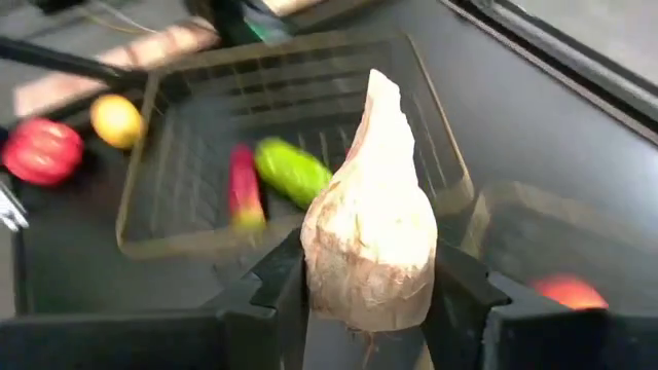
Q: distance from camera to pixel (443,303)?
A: The estimated depth of pixel (443,303) from the camera is 8 centimetres.
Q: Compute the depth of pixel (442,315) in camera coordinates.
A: Pixel (442,315) appears at a camera distance of 8 centimetres.
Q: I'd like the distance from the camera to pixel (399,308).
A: From the viewpoint of this photo, pixel (399,308) is 8 centimetres away.
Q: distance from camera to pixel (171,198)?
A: Relative to the camera, pixel (171,198) sits at a depth of 43 centimetres.
